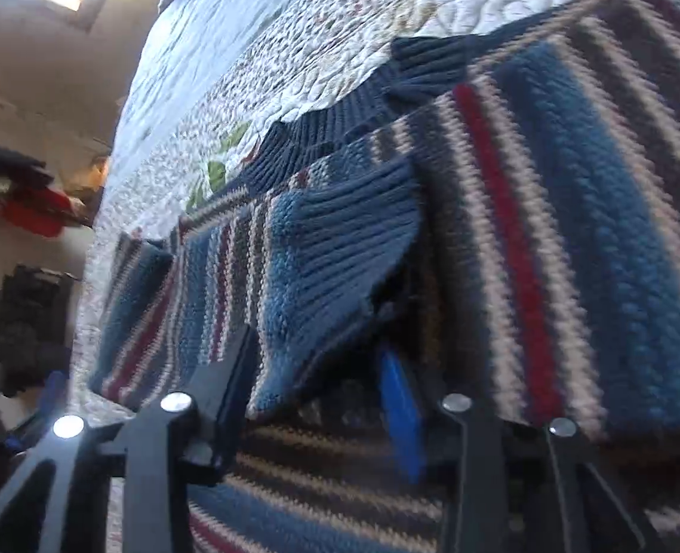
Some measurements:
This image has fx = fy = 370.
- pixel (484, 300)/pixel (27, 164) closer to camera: pixel (484, 300)
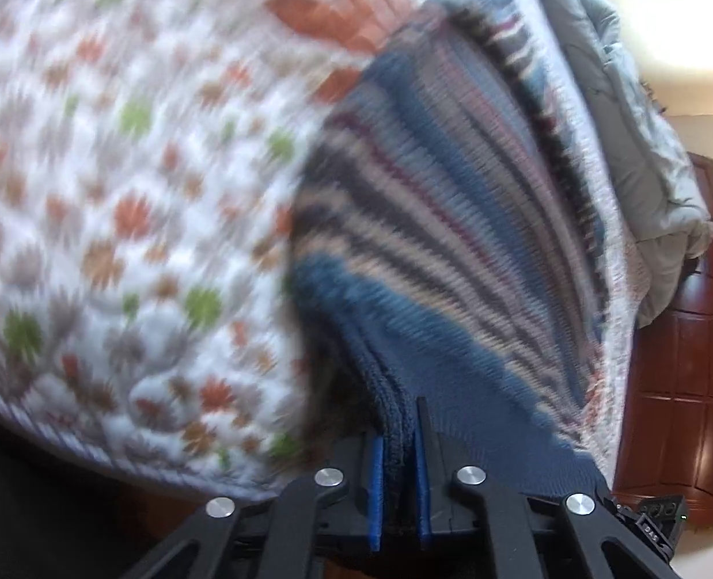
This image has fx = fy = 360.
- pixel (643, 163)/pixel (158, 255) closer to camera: pixel (158, 255)
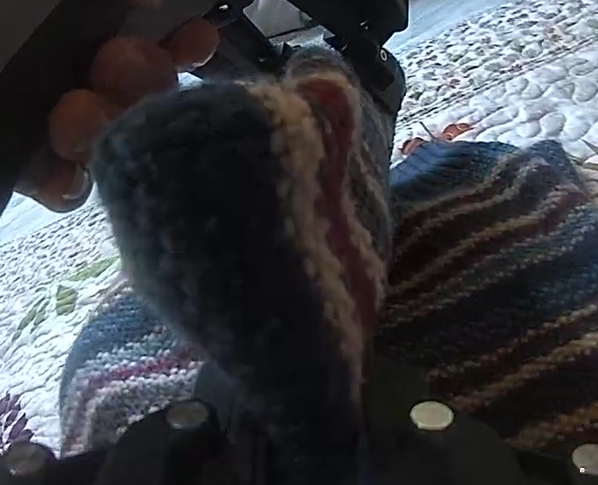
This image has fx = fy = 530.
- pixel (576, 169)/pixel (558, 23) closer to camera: pixel (576, 169)
